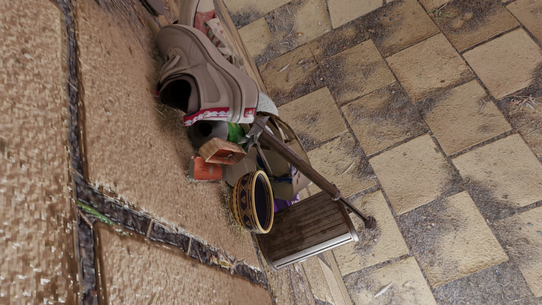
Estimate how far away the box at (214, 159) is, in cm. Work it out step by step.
Edges: (193, 180), (232, 142)
True size parallel to the image plane ≈ 8.9 cm
Apparent size = √((232 - 193)² + (180 - 142)²) = 54 px
Focal length ≈ 390 px
Depth = focal length · true size / apparent size = 390 · 8.9 / 54 = 64.3 cm
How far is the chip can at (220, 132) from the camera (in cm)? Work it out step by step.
Edges: (188, 136), (243, 128)
True size parallel to the image plane ≈ 10.8 cm
Apparent size = √((243 - 188)² + (136 - 128)²) = 56 px
Depth = focal length · true size / apparent size = 390 · 10.8 / 56 = 75.2 cm
